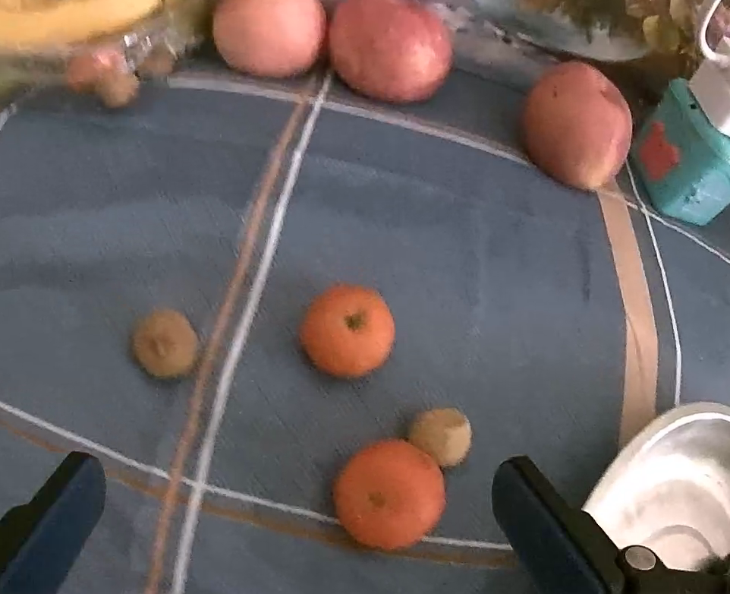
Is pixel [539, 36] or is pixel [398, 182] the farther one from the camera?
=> Pixel [539, 36]
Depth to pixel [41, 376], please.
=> 158 mm
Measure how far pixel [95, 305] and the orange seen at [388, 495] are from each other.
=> 144 mm
